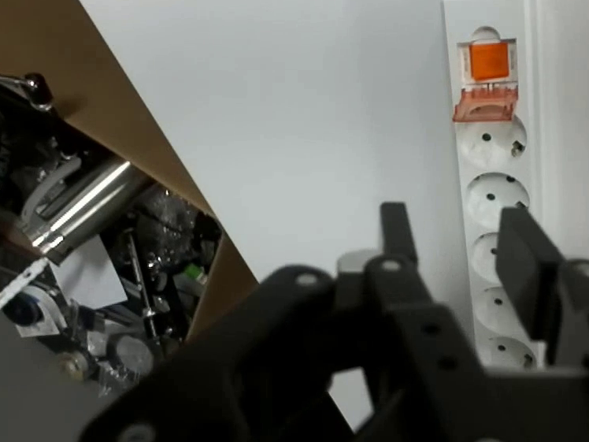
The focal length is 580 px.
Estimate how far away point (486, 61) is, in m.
0.344
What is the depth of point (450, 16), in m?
0.344
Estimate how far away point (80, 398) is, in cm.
108.5
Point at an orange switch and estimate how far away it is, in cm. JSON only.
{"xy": [490, 53], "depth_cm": 34.2}
